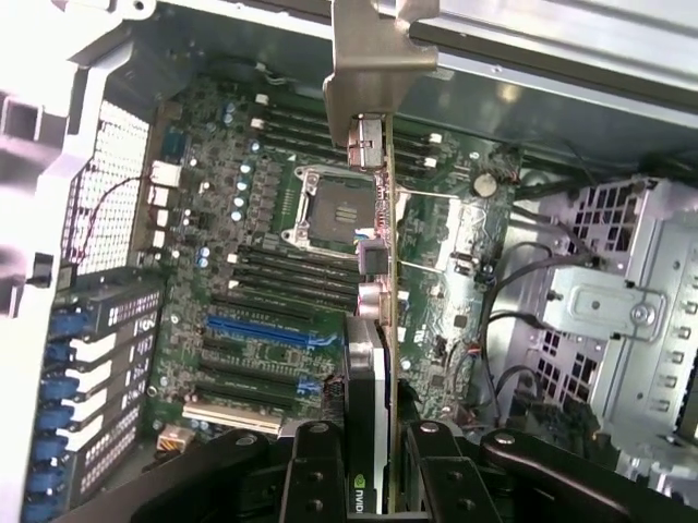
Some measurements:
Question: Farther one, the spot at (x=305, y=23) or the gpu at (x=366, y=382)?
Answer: The spot at (x=305, y=23)

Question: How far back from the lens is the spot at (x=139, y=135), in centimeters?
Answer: 31.4 cm

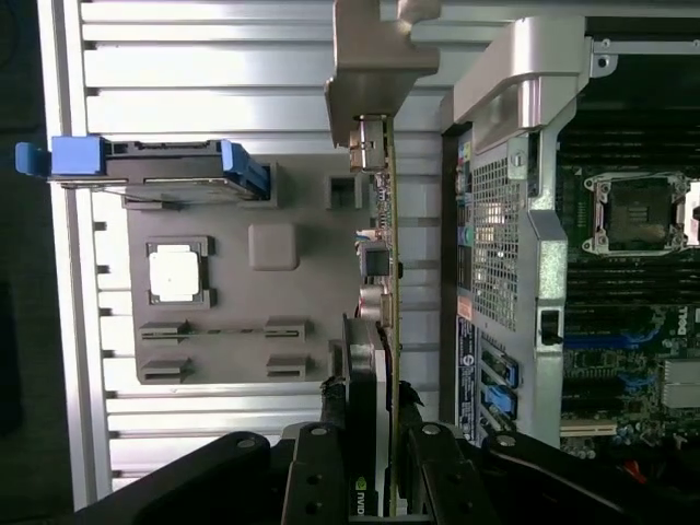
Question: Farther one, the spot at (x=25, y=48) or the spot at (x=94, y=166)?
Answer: The spot at (x=25, y=48)

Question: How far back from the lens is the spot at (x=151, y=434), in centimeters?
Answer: 41.3 cm

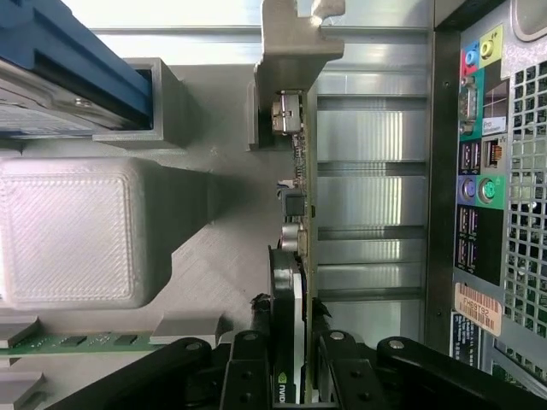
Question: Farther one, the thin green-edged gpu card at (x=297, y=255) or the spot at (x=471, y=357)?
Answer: The spot at (x=471, y=357)

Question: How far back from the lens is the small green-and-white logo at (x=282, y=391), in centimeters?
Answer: 12.7 cm

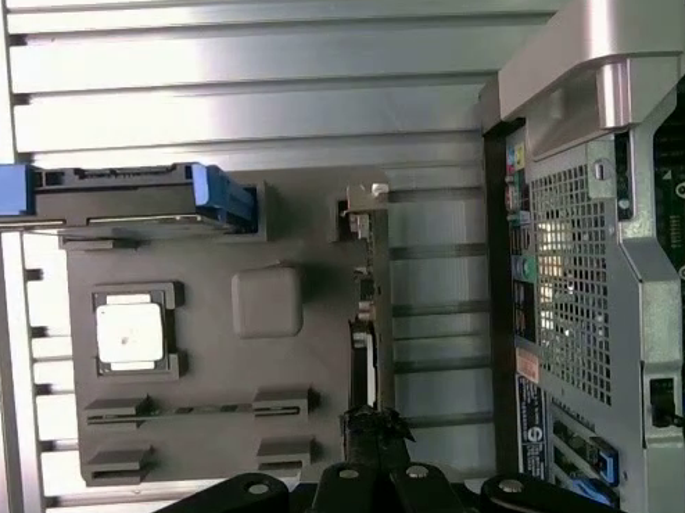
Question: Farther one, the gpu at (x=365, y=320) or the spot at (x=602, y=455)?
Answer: The gpu at (x=365, y=320)

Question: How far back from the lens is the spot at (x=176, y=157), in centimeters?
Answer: 37.6 cm

